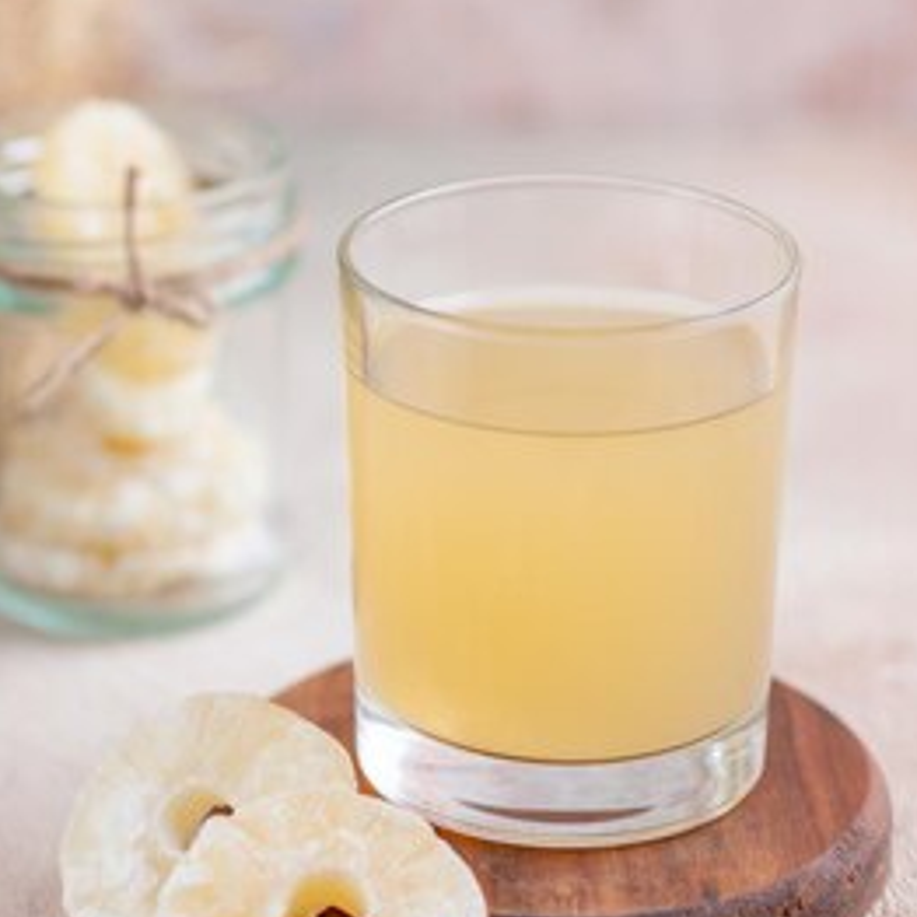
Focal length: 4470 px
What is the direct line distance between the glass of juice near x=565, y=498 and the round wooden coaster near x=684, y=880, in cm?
6.2
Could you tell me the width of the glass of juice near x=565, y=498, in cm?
6.7
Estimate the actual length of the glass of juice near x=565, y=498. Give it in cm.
10.5
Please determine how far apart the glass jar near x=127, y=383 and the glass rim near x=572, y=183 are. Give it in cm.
10.1
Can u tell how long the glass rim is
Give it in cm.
7.5
